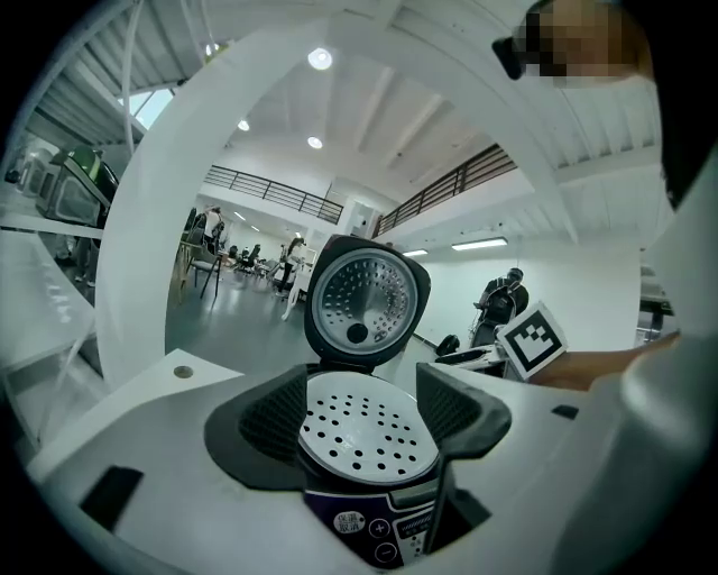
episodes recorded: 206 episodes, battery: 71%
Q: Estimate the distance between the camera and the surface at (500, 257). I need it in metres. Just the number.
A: 2.64
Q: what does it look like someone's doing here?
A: someone seems to be using a hand-held gripper to work with a small cooker.
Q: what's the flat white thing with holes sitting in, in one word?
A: cooker
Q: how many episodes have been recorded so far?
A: 206 episodes
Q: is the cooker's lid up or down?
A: the lid is up, so the cooker is open.
